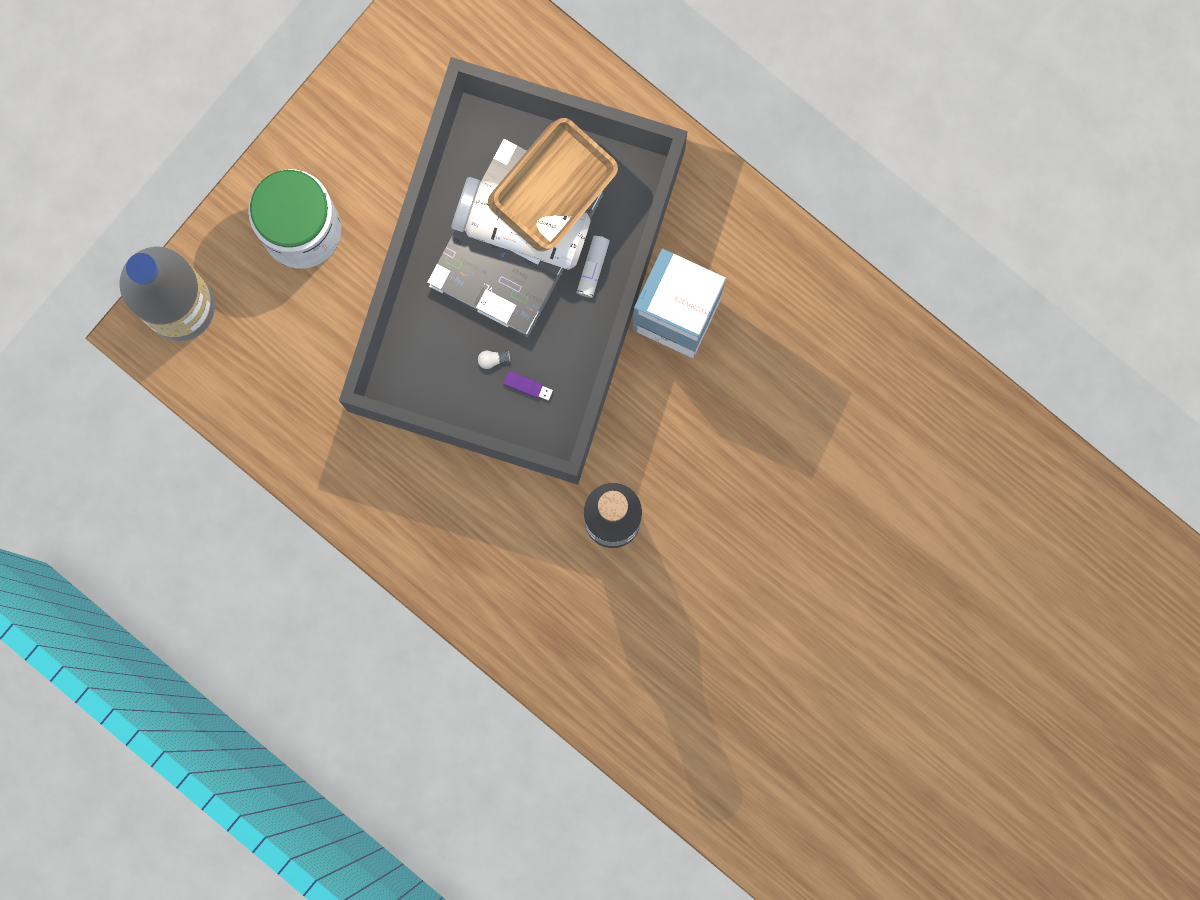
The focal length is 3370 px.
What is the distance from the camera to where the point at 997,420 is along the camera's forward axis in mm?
3619

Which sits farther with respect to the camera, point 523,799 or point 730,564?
point 523,799

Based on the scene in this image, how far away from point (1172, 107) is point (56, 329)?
1517mm

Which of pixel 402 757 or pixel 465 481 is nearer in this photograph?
pixel 465 481

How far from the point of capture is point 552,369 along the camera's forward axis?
11.883 ft

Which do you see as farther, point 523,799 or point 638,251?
point 523,799

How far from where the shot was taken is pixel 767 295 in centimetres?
363.1

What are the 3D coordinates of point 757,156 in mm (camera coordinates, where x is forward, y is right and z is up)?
(4499, 210, 392)

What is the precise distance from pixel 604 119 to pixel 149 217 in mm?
1131

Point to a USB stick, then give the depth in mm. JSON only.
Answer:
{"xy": [527, 386], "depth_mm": 3611}

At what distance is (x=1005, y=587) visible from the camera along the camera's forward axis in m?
3.604

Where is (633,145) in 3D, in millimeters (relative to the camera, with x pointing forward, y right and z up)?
(3640, 36, 329)

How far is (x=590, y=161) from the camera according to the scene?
11.661 feet

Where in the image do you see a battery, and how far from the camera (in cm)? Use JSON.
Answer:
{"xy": [593, 266], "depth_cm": 361.3}

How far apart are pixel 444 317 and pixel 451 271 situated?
58 millimetres

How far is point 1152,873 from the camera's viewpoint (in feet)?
11.738

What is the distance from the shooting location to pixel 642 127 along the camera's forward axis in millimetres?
3526

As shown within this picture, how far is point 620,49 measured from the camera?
14.804ft

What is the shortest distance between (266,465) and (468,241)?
1.063 feet
